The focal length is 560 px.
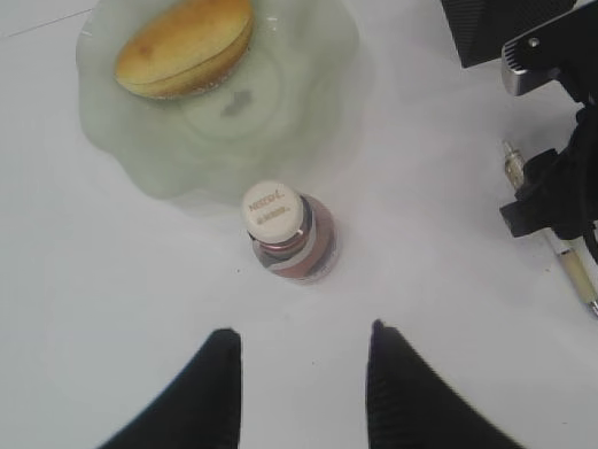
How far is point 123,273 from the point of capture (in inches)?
18.38

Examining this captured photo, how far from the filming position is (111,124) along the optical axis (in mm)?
440

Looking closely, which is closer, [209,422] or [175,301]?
[209,422]

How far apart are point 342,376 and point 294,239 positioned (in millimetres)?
168

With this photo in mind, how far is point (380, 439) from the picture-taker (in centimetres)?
10.7

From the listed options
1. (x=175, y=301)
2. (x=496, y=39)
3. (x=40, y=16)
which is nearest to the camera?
(x=496, y=39)

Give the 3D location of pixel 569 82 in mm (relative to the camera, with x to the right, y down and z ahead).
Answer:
(136, -71, 285)

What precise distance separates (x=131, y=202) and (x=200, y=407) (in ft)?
1.353

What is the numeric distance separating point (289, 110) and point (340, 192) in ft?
0.264

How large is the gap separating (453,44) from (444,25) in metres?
0.018

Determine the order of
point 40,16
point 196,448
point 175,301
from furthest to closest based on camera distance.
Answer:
point 40,16
point 175,301
point 196,448

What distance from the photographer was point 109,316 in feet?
1.518

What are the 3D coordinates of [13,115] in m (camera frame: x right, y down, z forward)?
(-0.255, -0.097, 0.505)

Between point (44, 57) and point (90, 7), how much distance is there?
0.202 feet

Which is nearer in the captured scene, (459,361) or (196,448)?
(196,448)

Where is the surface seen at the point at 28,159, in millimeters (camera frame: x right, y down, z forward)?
(-237, -57, 496)

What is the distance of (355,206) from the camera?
0.451 m

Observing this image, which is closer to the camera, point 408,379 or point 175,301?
point 408,379

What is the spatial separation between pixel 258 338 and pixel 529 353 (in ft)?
0.660

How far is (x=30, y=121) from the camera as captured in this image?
0.501 meters

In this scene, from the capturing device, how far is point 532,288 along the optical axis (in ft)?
1.386

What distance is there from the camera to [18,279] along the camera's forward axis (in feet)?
1.571

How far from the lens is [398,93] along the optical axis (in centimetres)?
46.1
